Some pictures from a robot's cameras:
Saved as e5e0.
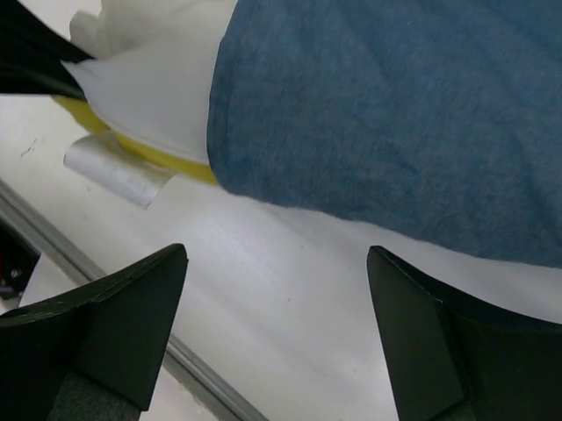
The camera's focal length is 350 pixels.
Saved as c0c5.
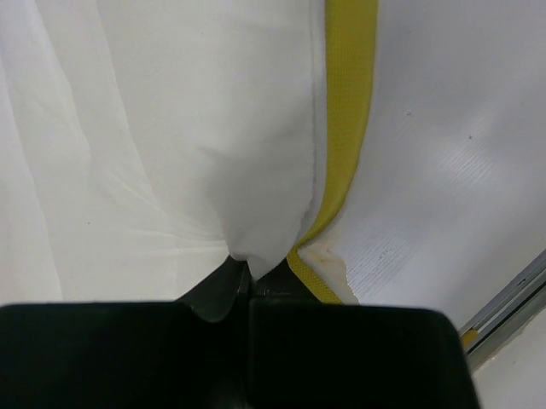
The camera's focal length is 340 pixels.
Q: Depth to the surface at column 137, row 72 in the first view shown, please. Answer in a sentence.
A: The depth of the surface at column 137, row 72 in the first view shown is 6.8 inches.
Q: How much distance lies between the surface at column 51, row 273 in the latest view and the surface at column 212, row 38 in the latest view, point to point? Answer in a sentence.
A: The estimated distance from the surface at column 212, row 38 in the latest view to the surface at column 51, row 273 in the latest view is 11.7 inches.
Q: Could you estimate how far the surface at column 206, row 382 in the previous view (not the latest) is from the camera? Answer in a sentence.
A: The photo places the surface at column 206, row 382 in the previous view (not the latest) at a depth of 16.8 inches.
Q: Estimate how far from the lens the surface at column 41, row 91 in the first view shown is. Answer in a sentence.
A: The z-distance from the camera to the surface at column 41, row 91 in the first view shown is 7.0 inches.
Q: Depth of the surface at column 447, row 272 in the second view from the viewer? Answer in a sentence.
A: The distance between the lens and the surface at column 447, row 272 in the second view is 13.3 inches.
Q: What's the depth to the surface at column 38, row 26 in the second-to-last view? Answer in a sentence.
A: The scene depth at the surface at column 38, row 26 in the second-to-last view is 6.1 inches.
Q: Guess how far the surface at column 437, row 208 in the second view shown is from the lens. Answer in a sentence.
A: Relative to the camera, the surface at column 437, row 208 in the second view shown sits at a depth of 12.8 inches.
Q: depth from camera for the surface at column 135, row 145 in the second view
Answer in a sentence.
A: From where the picture was taken, the surface at column 135, row 145 in the second view is about 12.5 inches away.
